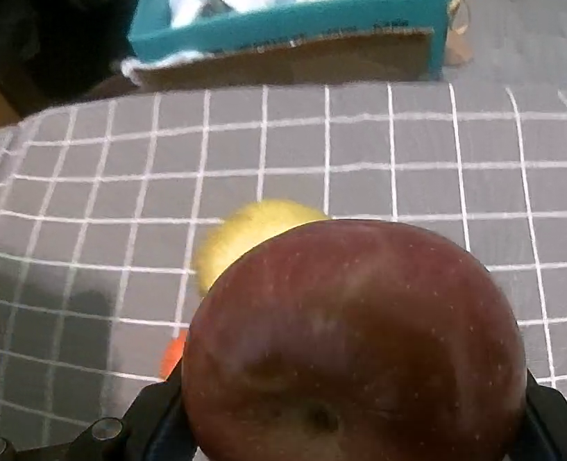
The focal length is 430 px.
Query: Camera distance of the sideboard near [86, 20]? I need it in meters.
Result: Not in this picture.
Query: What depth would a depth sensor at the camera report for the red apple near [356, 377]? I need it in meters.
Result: 0.071
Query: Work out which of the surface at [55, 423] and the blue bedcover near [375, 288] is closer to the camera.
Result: Not found.
